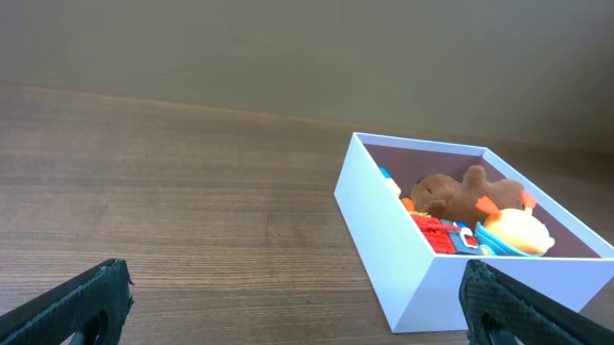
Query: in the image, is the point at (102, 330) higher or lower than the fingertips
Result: Lower
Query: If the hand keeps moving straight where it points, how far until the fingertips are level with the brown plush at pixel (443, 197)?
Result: 24.3 centimetres
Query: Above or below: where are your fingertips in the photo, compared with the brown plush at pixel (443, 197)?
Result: Below
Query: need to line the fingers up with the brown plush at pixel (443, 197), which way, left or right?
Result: Right
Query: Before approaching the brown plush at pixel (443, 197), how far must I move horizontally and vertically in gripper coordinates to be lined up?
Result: 15.8 centimetres right, 13.3 centimetres down
